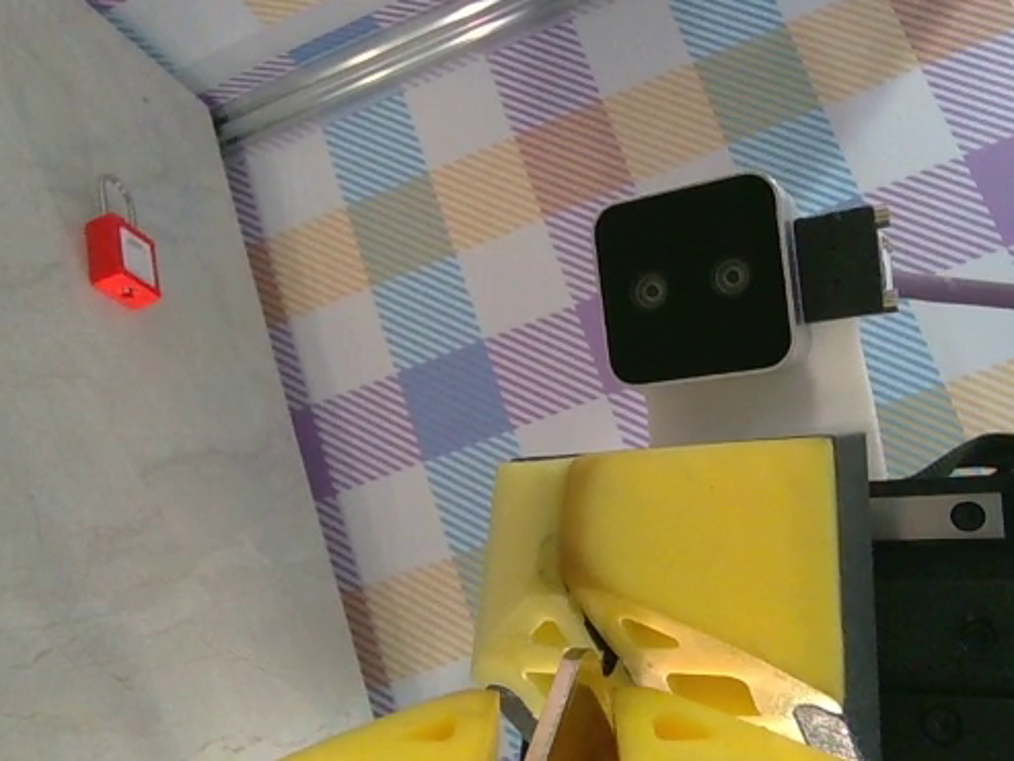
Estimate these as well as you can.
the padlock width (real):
36 mm.
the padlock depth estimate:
477 mm.
